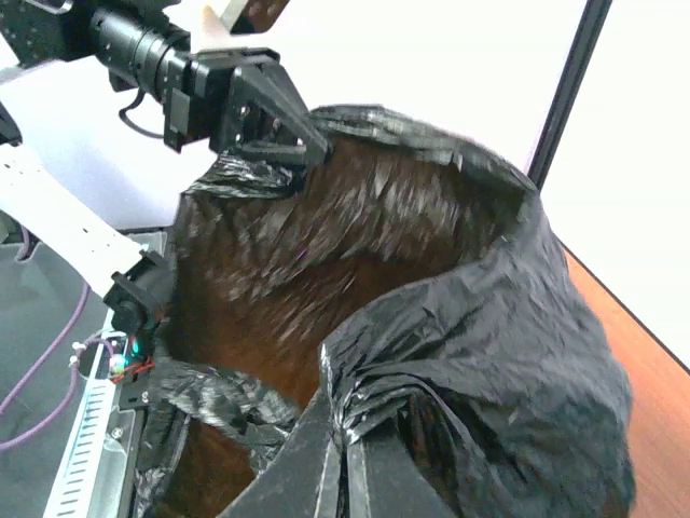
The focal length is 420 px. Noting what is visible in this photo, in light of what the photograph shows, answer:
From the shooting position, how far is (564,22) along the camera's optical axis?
2.479 ft

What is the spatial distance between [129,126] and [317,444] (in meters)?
0.775

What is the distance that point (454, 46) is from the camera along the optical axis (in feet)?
2.429

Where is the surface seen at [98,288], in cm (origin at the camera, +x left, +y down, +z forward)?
(29.5, 3.8, 50.2)

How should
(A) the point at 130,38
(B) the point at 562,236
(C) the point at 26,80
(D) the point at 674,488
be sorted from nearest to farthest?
1. (A) the point at 130,38
2. (D) the point at 674,488
3. (C) the point at 26,80
4. (B) the point at 562,236

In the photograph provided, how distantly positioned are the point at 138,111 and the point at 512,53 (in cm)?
67.0

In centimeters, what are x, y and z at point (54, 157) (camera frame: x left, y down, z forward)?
(49.6, -17.1, 71.3)

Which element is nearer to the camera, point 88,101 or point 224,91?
point 224,91

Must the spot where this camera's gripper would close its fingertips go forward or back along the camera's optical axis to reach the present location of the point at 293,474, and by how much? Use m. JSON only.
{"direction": "back", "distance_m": 0.039}

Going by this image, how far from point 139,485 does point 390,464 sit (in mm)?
509

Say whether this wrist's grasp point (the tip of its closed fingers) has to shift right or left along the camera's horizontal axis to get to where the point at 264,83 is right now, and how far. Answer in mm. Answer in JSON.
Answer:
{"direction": "left", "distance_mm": 54}

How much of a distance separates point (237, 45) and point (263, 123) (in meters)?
0.058

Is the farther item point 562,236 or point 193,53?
point 562,236

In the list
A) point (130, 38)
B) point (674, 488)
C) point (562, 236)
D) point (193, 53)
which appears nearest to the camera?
point (193, 53)

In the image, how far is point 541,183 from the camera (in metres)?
0.939

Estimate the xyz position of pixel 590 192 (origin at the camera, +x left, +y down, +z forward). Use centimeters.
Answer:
(-47.3, -12.4, 80.6)

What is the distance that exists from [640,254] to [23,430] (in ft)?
3.068

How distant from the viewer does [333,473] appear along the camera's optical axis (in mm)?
60

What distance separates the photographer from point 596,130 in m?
0.776

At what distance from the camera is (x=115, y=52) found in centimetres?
30.6

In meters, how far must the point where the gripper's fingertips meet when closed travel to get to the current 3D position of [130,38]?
0.317

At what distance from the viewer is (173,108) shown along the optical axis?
275mm

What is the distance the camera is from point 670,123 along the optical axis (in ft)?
2.086

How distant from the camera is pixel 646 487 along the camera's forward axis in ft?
1.581

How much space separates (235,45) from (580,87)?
0.759 m

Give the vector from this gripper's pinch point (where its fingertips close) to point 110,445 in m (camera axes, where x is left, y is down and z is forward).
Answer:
(0.276, 0.188, 0.394)

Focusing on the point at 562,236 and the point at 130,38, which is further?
the point at 562,236
